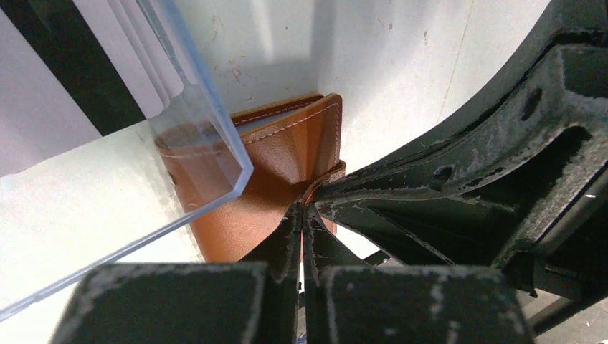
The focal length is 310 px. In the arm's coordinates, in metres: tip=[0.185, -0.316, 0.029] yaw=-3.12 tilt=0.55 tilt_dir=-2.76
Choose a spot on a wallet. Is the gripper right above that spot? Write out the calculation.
Wallet: at (287, 129)
Where the gripper would land: (294, 201)
Offset right in the picture ≈ -0.001 m
Offset up in the picture ≈ 0.041 m
Picture right, in the arm's axes = (cos(yaw), sin(yaw)) = (cos(-3.12), sin(-3.12)) = (-1.000, -0.022)
Picture up, in the arm's axes = (-sin(yaw), cos(yaw)) = (0.022, -1.000)
Move = offset right × picture right + offset up × picture up = -0.001 × (-1.000, -0.022) + 0.041 × (0.022, -1.000) = (0.002, -0.041) m
Target = tip + move = (0.185, -0.316) + (0.002, -0.041) = (0.187, -0.357) m
Length of the move = √(0.002² + (-0.041)²) = 0.041 m
Lined up (within 0.02 m)? 0.041 ≥ 0.02, so no
